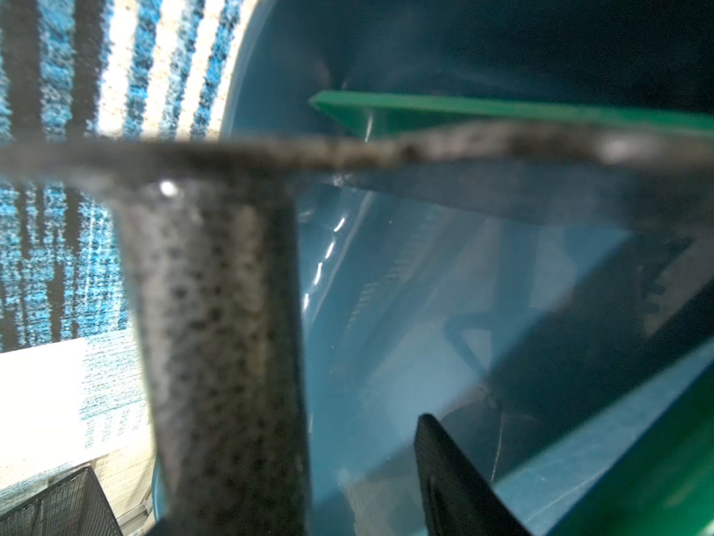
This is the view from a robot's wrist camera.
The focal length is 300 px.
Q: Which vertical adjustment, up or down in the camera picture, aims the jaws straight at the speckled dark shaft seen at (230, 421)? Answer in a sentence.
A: The answer is up.
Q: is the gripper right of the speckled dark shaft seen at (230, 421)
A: Yep
